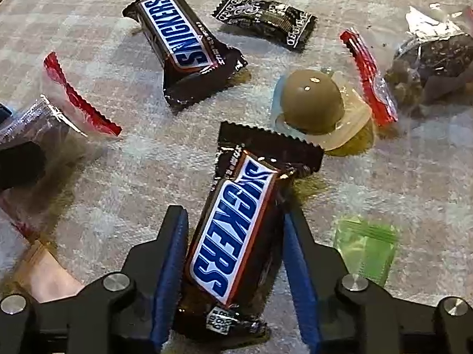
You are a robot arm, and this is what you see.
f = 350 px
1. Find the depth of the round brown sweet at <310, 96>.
~14.0 centimetres.
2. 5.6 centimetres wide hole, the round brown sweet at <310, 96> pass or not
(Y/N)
Y.
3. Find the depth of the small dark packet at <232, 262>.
~10.5 centimetres.
